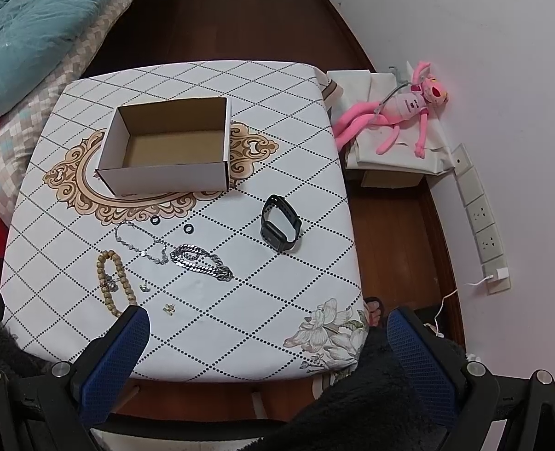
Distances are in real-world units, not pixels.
* **point-to-point distance point x=177, y=43–point x=122, y=222:** 1297 millimeters
* **depth reading for point x=90, y=389:** 58 millimeters
* **farther from lens, point x=259, y=53 or point x=418, y=5:** point x=259, y=53
* **sensor-to-point x=122, y=222 distance:** 356 millimeters
* **camera depth of point x=191, y=201:** 381 millimeters
* **nearest pick (point x=234, y=100, point x=177, y=43):** point x=234, y=100
